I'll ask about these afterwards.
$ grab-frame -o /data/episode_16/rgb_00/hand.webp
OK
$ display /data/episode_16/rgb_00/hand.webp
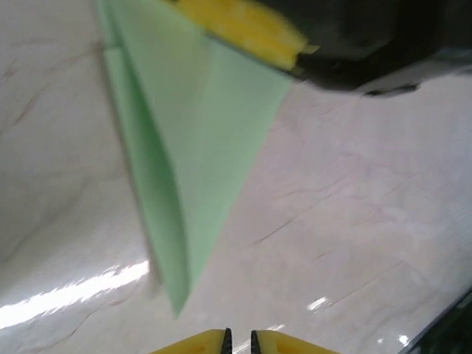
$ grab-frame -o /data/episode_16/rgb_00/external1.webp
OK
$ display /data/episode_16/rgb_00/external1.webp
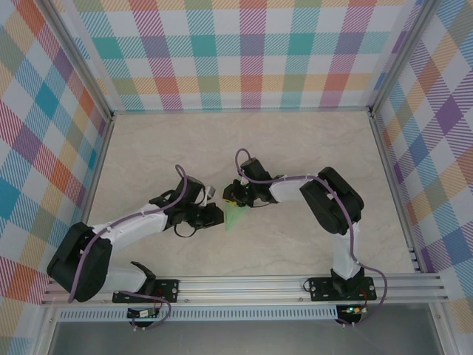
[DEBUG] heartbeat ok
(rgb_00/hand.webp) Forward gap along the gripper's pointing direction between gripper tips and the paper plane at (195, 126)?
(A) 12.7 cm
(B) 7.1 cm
B
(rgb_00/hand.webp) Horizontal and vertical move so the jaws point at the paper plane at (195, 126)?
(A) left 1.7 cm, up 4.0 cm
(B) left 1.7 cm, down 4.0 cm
A
